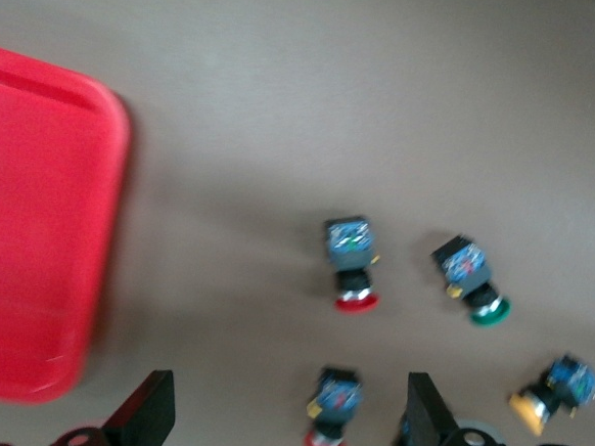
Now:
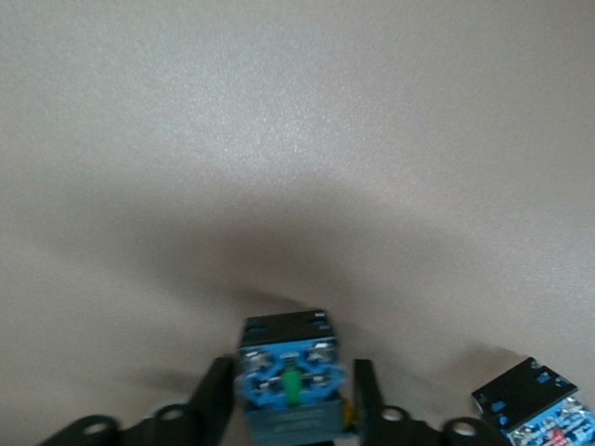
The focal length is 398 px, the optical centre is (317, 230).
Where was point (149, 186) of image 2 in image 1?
[276, 164]
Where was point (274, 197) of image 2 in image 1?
[331, 165]
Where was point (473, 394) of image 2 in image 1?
[431, 254]
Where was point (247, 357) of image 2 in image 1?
[332, 232]
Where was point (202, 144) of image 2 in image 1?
[298, 143]
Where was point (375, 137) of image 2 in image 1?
[375, 133]
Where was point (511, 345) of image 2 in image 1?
[448, 228]
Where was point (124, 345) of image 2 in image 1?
[268, 238]
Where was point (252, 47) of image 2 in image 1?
[317, 97]
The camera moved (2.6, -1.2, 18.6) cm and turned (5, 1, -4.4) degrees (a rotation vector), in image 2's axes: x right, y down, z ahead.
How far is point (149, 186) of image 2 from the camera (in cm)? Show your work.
Match in image 1: (276, 164)
Lens distortion: small
Corrected for the turn = (276, 164) rotated by (-5, -1, 4.4) degrees = (273, 196)
Parallax in x = 273 - 149 = 124 px
Pixels from centre = 273 - 317 = -44 px
Depth = (focal length * move right - pixels from centre * move ahead) / parallax = (398 * 2.6 - (-44) * 18.6) / 124 = (1034.8 - (-818.4)) / 124 = 1853.2 / 124 = 14.9 cm
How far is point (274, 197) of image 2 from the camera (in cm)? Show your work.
Match in image 1: (331, 165)
Lens distortion: small
Corrected for the turn = (331, 165) rotated by (-5, -1, 4.4) degrees = (328, 201)
Parallax in x = 328 - 274 = 54 px
Pixels from centre = 328 - 317 = 11 px
Depth = (focal length * move right - pixels from centre * move ahead) / parallax = (398 * 2.6 - 11 * 18.6) / 54 = (1034.8 - 204.6) / 54 = 830.2 / 54 = 15.4 cm
